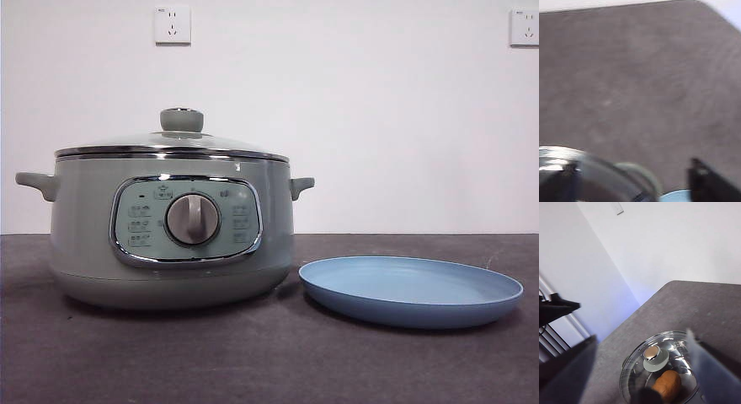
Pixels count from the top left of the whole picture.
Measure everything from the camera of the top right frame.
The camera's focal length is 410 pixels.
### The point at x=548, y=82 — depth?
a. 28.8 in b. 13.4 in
a

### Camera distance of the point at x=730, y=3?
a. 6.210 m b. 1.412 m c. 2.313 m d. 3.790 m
b

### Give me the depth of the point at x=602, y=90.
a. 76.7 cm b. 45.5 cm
a

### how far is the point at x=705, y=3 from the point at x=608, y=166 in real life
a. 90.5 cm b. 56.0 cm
a

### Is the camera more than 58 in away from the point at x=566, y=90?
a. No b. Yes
a

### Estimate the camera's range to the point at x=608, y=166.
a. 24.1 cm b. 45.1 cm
b

